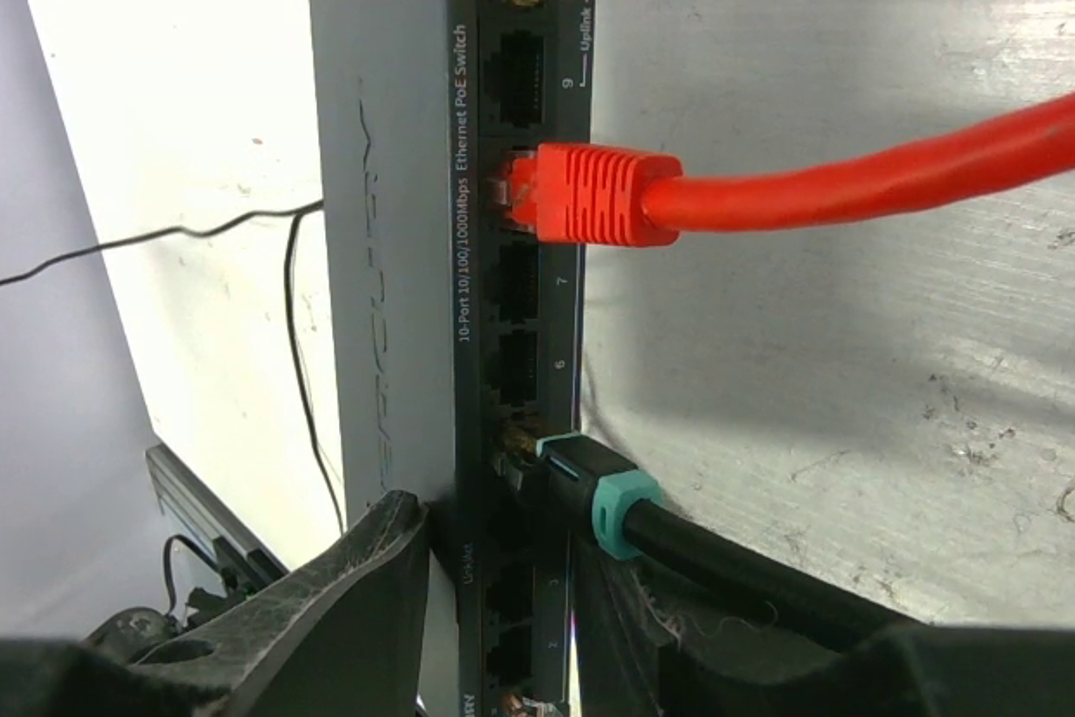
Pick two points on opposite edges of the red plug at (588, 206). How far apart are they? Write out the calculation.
True size ≈ 1.2 cm
Opposite edges: (586, 244), (592, 145)
Size in the image = √((592 - 586)² + (244 - 145)²) = 99 px
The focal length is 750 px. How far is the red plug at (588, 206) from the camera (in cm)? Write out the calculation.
Depth = focal length · true size / size in the image = 750 · 1.2 / 99 = 9.1 cm
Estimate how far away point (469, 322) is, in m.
0.119
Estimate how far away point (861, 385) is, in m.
0.190
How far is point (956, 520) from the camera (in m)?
0.183
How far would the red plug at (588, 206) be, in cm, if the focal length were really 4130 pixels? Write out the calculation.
Depth = focal length · true size / size in the image = 4130 · 1.2 / 99 = 50.1 cm
